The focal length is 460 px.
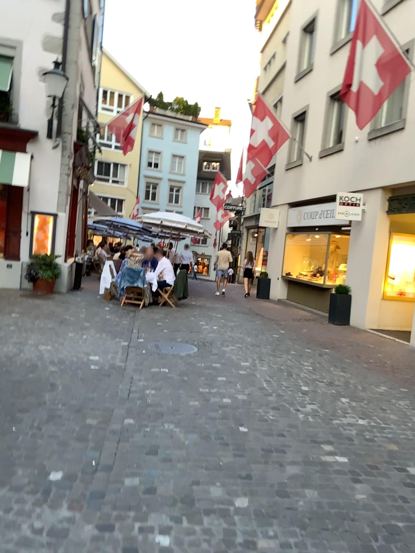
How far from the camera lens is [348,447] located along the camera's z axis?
3496mm

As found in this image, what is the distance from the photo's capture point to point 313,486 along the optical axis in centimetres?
286

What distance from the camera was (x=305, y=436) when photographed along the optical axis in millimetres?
3652

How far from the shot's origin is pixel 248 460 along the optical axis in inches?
124

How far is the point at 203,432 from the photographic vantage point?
3.60 metres

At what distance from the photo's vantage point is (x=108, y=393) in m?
4.28

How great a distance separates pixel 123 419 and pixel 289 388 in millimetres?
1974

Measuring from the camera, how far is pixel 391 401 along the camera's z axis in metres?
4.76

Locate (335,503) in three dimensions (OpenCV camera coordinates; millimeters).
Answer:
(751, 1364, 2680)

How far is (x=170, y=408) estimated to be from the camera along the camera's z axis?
408 centimetres

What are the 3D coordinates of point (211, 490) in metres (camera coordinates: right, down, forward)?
(0.03, 1.31, 2.72)

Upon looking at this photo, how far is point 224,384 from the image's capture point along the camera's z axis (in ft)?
16.0

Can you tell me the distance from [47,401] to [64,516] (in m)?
1.68

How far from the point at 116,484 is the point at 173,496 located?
355mm

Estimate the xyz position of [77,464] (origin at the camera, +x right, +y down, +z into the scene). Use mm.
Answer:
(-816, 1229, 2900)
